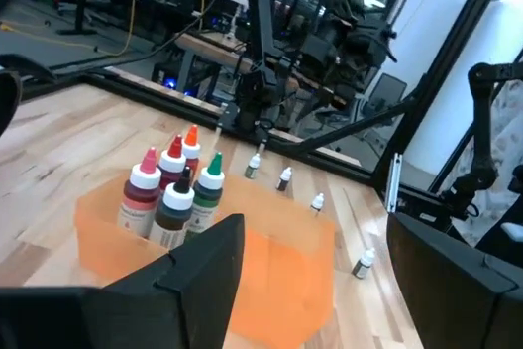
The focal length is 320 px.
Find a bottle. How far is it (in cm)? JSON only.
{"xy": [143, 191], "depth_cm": 32.5}
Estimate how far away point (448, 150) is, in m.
3.351
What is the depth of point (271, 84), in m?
0.702
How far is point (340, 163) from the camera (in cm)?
88.0
